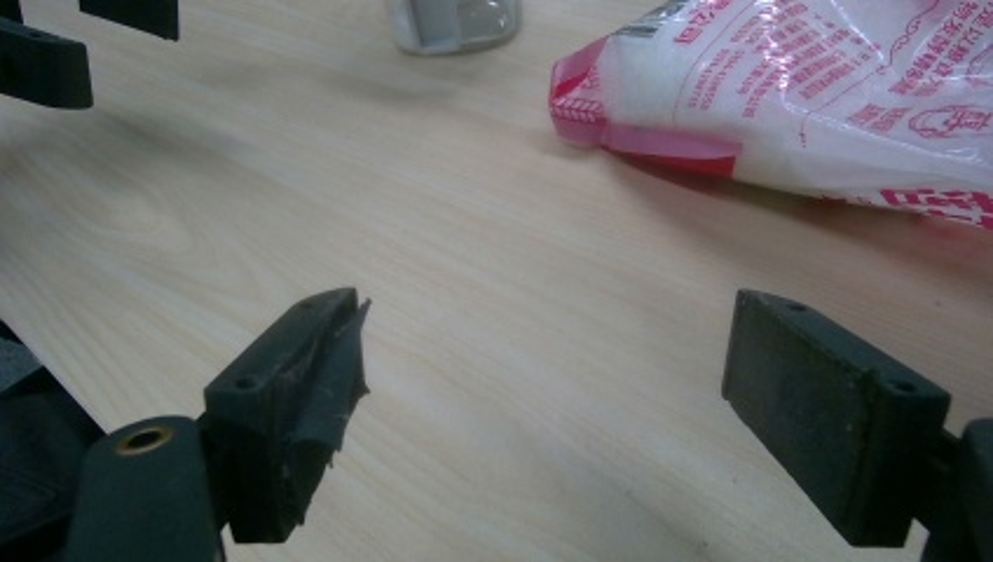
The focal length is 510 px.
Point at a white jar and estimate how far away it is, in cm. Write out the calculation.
Pixel: (439, 26)
Opposite edges: (392, 26), (516, 26)
Span in the image = 516 − 392 = 124 px
Physical span ≈ 6.8 cm
Distance from the camera = focal length × physical span / span in the image = 510 × 6.8 / 124 = 28.0 cm
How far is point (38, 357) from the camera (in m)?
0.185
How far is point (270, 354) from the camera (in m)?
0.072
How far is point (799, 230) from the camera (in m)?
0.172
